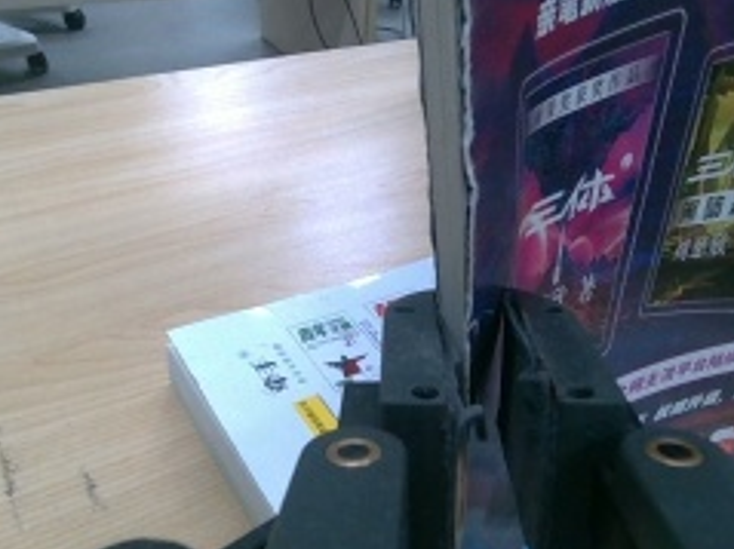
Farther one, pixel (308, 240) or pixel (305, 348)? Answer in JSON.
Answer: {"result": "pixel (308, 240)"}
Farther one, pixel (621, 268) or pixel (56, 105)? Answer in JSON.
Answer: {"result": "pixel (56, 105)"}
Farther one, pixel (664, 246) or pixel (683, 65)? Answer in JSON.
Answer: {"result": "pixel (664, 246)"}
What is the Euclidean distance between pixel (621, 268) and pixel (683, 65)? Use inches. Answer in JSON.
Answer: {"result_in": 1.7}
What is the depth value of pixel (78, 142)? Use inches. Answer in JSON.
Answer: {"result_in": 14.9}
